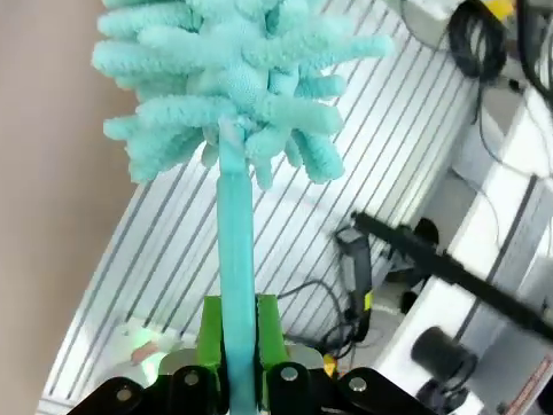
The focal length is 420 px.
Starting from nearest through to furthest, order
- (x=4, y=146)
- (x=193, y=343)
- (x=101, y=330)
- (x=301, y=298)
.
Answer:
1. (x=4, y=146)
2. (x=101, y=330)
3. (x=193, y=343)
4. (x=301, y=298)

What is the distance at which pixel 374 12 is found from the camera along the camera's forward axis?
0.569 meters

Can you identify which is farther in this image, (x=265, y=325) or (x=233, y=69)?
(x=265, y=325)

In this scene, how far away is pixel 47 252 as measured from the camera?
1.111 ft

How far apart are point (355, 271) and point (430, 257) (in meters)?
0.251

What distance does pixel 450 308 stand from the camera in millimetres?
712

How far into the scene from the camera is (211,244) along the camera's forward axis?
57.3cm

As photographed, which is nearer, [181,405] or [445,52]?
[181,405]

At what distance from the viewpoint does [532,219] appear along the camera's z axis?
0.740 meters

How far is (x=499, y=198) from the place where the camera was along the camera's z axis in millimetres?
676

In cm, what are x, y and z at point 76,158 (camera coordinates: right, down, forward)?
(-17.1, -4.3, 32.7)

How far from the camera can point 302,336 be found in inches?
27.63

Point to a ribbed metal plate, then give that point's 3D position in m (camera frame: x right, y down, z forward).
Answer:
(380, 159), at (0.168, -0.077, 0.658)

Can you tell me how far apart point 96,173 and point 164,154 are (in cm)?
26.2

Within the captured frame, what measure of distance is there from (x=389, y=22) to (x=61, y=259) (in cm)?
55.5

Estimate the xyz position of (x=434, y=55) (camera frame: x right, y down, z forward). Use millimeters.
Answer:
(272, -259, 647)

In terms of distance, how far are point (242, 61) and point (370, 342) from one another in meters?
0.744

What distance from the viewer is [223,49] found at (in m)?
0.093
